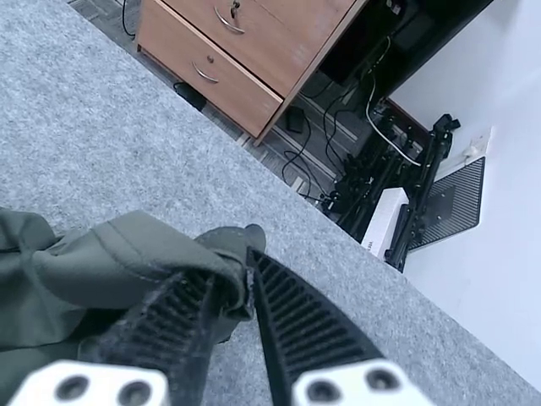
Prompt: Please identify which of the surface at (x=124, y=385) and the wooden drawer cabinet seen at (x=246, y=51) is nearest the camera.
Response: the surface at (x=124, y=385)

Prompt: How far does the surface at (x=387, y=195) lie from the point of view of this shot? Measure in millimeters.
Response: ~1134 mm

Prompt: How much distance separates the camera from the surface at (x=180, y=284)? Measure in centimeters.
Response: ~11.0 cm

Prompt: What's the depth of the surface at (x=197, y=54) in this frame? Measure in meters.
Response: ~1.063 m

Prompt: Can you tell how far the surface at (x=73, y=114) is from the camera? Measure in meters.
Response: ~0.300 m

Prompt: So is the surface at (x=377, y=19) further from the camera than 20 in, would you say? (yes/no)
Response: yes

